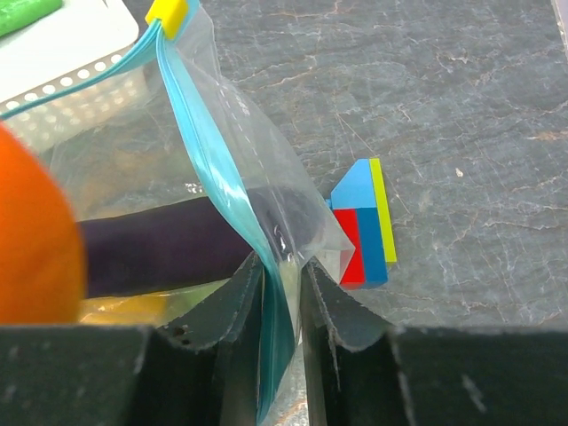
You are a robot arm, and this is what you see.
what is distance of the point at (125, 230) to the camera
A. 37 cm
B. 19 cm
C. 71 cm
D. 10 cm
=> B. 19 cm
What is the distance between the point at (406, 311) and the point at (428, 165), measured point to point?
A. 30 cm
B. 15 cm
C. 7 cm
D. 63 cm
=> B. 15 cm
How far off is the point at (472, 322) from whoever took this picture?
A. 79 cm
B. 33 cm
C. 122 cm
D. 51 cm
=> B. 33 cm
Estimate how far the point at (74, 34) lies from the point at (472, 322) in the physical scene.
A. 50 cm
B. 92 cm
=> A. 50 cm
what is distance between the point at (467, 356) and the point at (125, 230)
A. 18 cm
B. 34 cm
=> A. 18 cm
